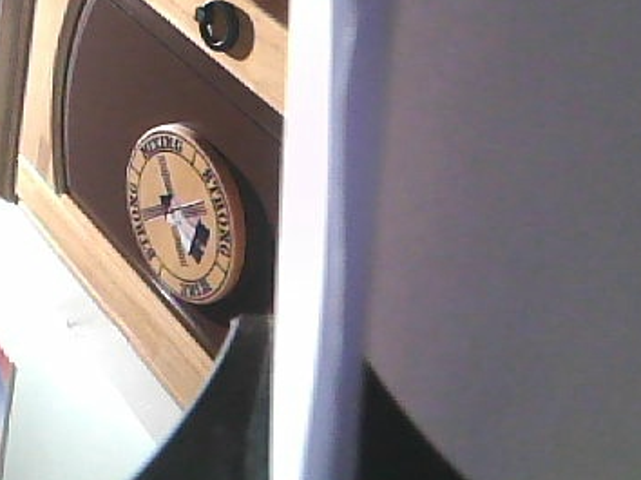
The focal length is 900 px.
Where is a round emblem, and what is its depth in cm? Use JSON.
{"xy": [185, 209], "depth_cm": 89.7}
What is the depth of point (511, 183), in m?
0.222
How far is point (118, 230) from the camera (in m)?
1.063
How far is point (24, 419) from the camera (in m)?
1.449
